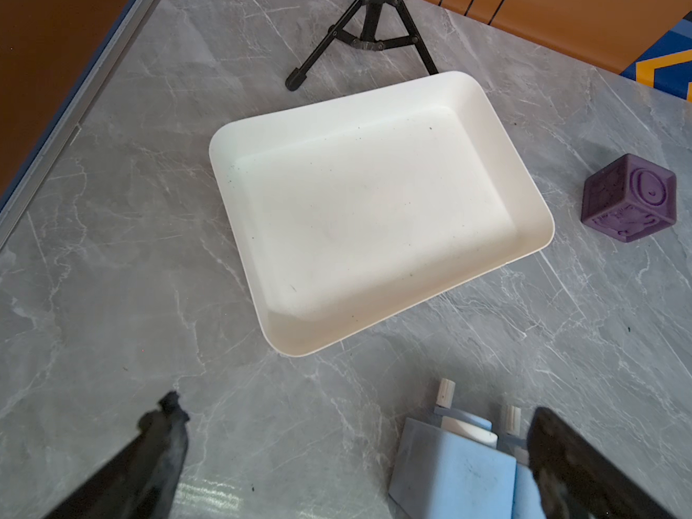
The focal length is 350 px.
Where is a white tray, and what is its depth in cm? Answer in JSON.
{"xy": [380, 195], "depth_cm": 33.9}
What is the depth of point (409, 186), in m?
0.35
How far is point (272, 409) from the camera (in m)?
0.27
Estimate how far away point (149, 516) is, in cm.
7.8
